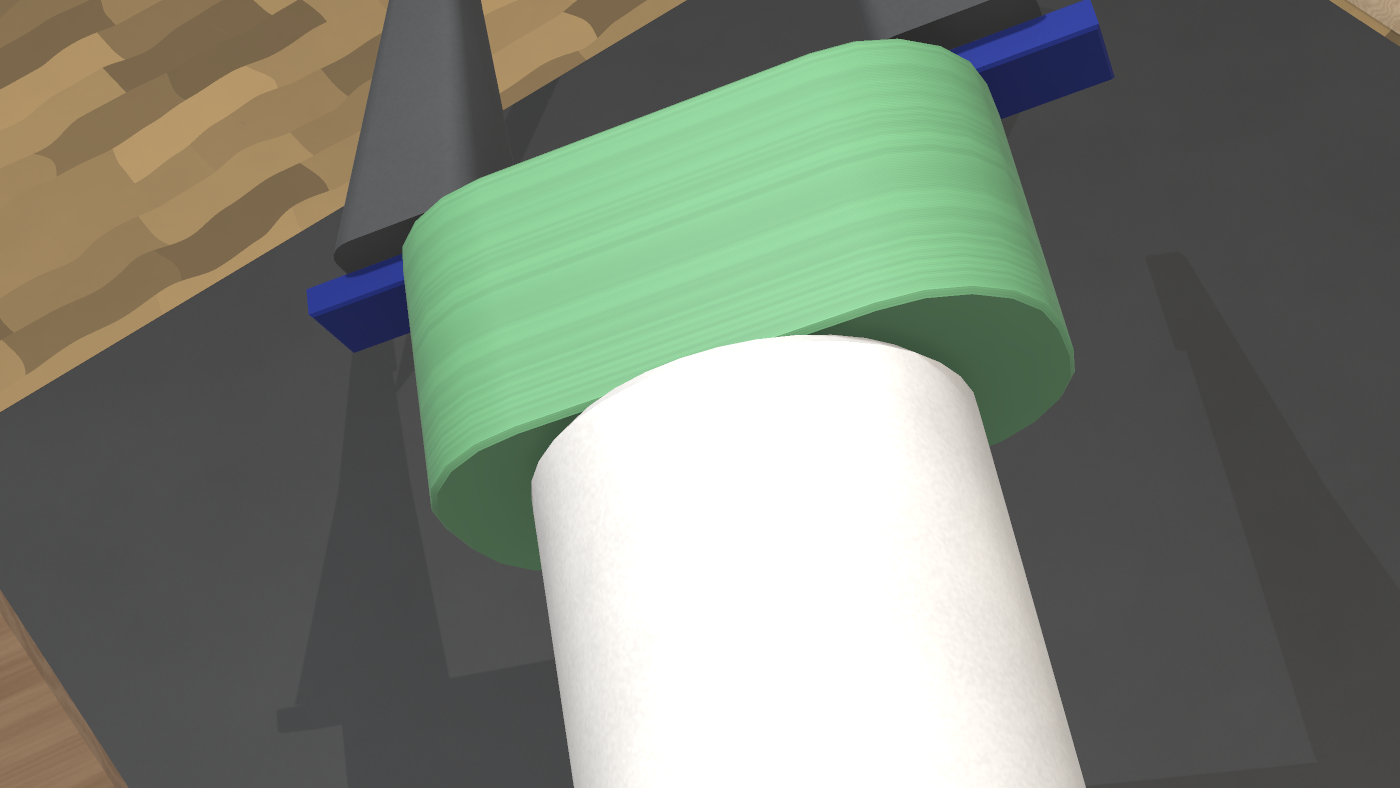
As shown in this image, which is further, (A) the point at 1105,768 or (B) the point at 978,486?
(A) the point at 1105,768

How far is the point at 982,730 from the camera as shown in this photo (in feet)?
0.77

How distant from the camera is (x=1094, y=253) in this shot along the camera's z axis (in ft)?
1.89

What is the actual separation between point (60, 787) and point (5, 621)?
0.07 meters

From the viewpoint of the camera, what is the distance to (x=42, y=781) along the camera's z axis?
1.327ft

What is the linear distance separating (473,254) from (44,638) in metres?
0.28

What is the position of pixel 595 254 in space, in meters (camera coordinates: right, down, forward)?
(-0.015, -0.020, 0.278)

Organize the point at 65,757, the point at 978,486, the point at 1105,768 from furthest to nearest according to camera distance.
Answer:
the point at 1105,768
the point at 65,757
the point at 978,486

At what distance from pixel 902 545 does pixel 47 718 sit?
219 millimetres

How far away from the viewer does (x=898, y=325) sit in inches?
10.34

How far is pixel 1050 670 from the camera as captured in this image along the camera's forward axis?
0.836 ft

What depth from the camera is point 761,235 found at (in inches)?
10.59

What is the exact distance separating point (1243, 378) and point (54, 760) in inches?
13.20

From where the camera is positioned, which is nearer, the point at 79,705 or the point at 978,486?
the point at 978,486

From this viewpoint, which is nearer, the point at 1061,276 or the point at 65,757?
the point at 65,757

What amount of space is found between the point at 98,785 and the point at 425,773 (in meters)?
0.09

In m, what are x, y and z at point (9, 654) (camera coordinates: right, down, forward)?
(-0.132, 0.050, 0.367)

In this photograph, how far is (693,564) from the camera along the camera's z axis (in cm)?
24.3

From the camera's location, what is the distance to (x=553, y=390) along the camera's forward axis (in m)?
0.27

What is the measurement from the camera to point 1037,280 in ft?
0.88

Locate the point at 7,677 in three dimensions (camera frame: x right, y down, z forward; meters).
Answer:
(-0.134, 0.055, 0.372)

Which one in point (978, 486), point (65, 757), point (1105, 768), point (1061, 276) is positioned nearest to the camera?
point (978, 486)

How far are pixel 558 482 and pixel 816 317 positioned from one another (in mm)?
42
